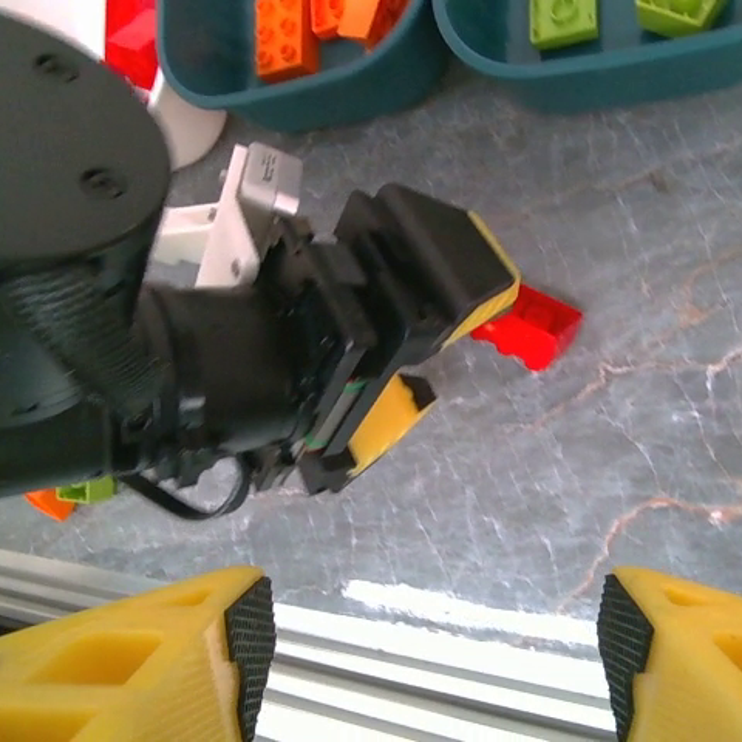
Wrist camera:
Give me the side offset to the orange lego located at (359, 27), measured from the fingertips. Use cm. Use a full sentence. The off-center distance of the orange lego located at (359, 27) from the gripper centerline is 3.9 cm to the left.
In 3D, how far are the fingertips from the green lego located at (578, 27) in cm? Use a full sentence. The distance from the fingertips to the green lego located at (578, 27) is 29.1 cm.
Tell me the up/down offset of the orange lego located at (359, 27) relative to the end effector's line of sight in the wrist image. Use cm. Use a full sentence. Aligning the fingers with the orange lego located at (359, 27), as seen in the wrist camera, takes a vertical move of 9.5 cm up.
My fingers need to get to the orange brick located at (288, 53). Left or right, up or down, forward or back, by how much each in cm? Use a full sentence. Getting the fingertips onto the orange brick located at (288, 53) requires moving 8.4 cm to the left, 8.3 cm up and 32.3 cm forward.
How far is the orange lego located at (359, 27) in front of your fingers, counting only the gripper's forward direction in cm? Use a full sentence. The orange lego located at (359, 27) lies ahead of the gripper tips, along the gripper axis, by 29.6 cm.
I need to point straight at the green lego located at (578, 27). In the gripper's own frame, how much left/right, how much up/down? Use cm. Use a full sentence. To line the gripper up with the green lego located at (578, 27) in its own frame, it should move 7.1 cm to the right and 9.3 cm up.
